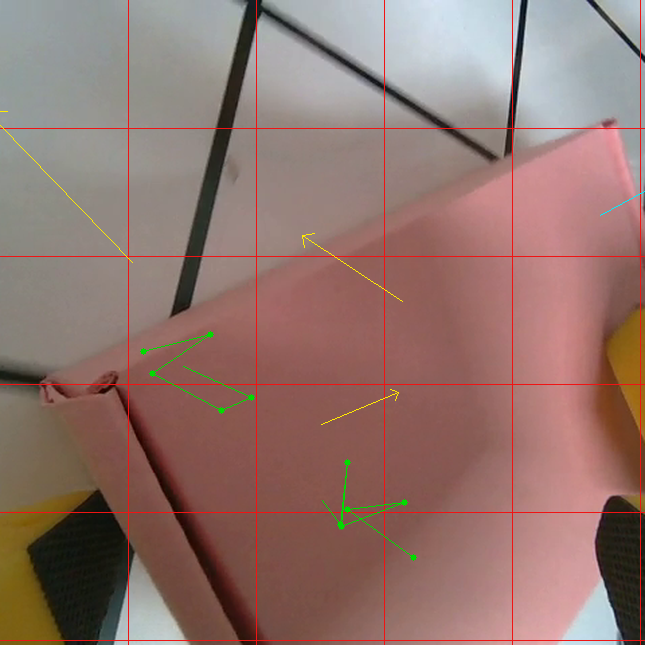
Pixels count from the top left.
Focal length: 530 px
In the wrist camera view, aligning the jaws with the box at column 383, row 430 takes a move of 0 cm right and 1 cm up.
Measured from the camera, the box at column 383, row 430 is 10 cm away.
